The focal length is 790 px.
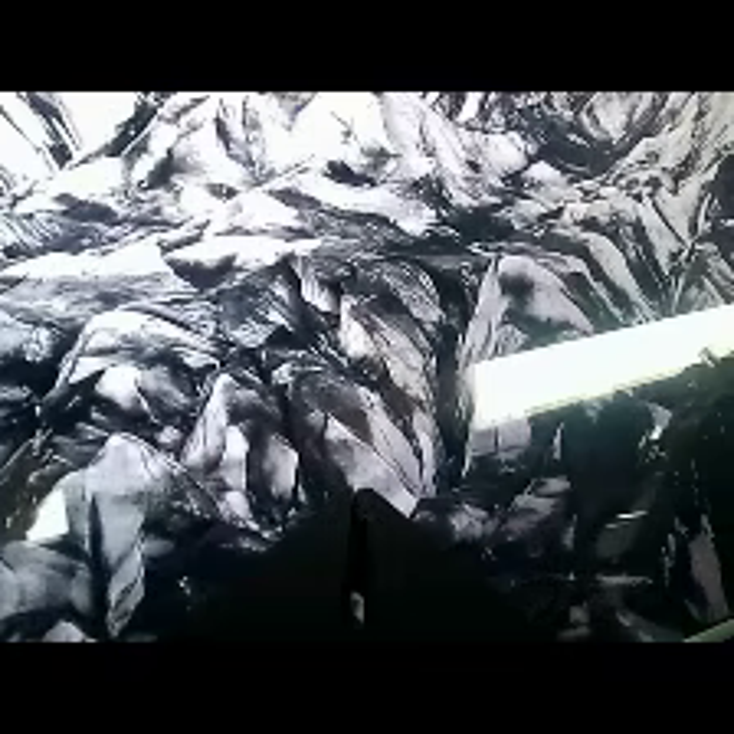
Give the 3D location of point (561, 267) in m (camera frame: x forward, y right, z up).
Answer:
(0.504, 0.140, 0.072)

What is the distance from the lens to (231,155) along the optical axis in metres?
0.423

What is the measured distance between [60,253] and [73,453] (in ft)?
0.328

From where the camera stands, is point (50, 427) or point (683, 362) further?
point (683, 362)

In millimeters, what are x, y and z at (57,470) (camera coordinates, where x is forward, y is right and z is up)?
(392, -142, -45)

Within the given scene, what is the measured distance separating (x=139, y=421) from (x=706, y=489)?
0.394m

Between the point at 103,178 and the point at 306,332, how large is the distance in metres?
0.133

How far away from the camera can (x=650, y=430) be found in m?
0.535

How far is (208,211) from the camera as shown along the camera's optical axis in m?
0.419

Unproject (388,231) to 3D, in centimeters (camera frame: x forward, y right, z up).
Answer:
(45.9, 2.6, 8.7)

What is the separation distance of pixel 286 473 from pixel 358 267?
125 mm

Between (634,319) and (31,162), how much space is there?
381 mm

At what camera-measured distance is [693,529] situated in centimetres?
55.1

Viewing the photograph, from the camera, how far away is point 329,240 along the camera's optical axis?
17.51 inches

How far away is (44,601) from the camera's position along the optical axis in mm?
391

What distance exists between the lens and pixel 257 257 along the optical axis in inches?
16.89

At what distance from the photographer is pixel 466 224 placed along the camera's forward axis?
18.82 inches

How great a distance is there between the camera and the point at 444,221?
47.2cm

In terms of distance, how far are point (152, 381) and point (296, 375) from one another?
8.0 centimetres
